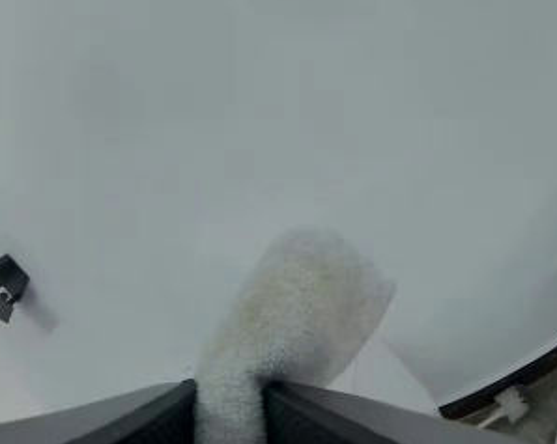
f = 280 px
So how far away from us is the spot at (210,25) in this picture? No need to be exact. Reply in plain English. Maybe 15 inches.
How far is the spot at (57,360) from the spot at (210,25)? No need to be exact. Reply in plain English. 44 inches or so.
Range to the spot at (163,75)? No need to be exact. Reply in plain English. Maybe 16 inches.
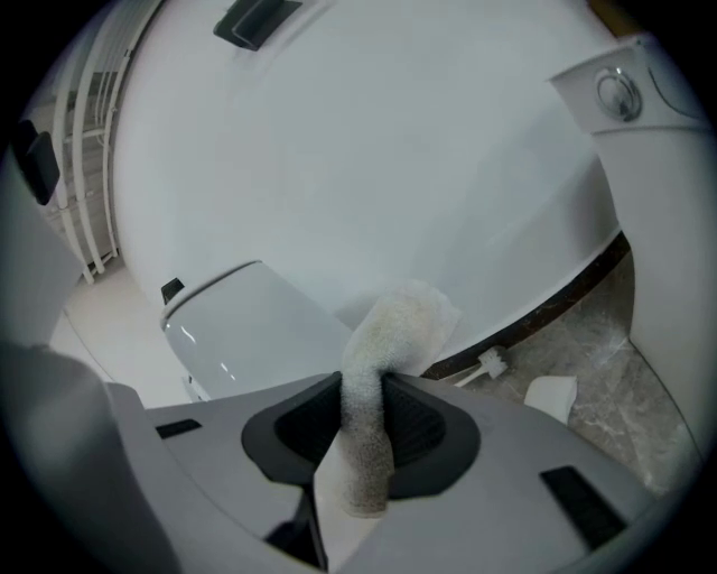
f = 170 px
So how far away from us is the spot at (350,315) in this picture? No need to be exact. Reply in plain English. Maybe 18 inches.
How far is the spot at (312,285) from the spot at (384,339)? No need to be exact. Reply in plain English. 15 inches or so.
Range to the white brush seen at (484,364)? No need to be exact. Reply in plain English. Maybe 14 inches.
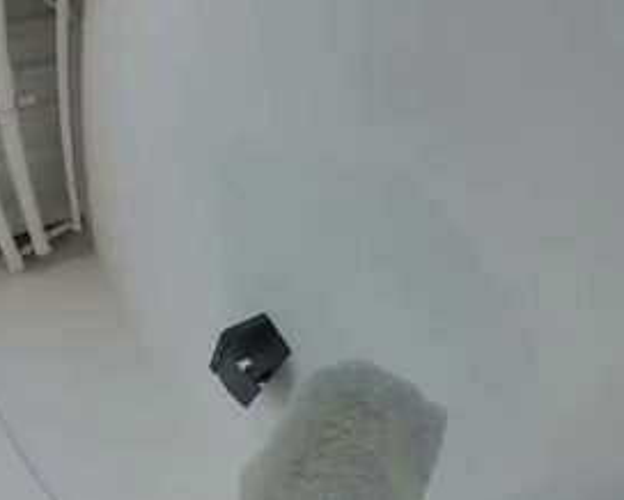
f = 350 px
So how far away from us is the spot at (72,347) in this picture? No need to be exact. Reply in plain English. Maybe 66 inches.
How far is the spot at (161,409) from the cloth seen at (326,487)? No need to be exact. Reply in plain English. 75 inches or so.
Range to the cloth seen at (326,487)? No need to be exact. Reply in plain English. Maybe 3 inches.
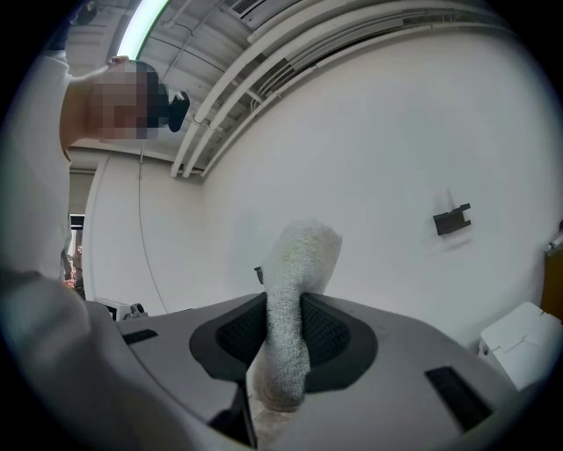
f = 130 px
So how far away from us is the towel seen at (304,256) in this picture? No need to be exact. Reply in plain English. Maybe 4 inches.
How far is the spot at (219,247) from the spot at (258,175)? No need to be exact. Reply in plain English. 40 inches or so.
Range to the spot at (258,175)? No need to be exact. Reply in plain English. Maybe 48 inches.
